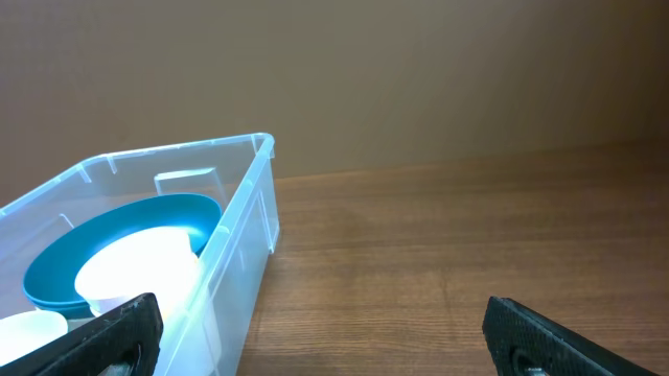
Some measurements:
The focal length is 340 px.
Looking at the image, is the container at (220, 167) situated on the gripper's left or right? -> left
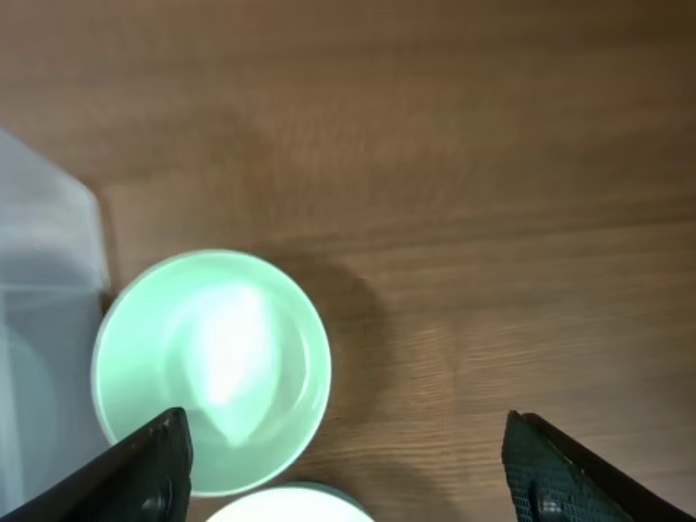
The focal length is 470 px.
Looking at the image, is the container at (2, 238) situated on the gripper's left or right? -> left
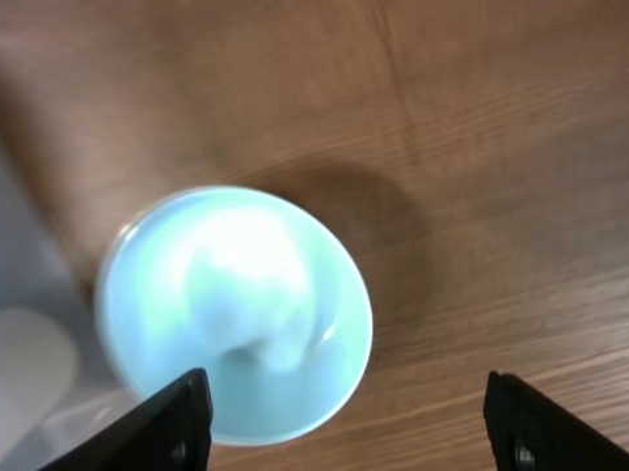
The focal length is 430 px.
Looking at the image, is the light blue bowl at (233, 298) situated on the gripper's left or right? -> left
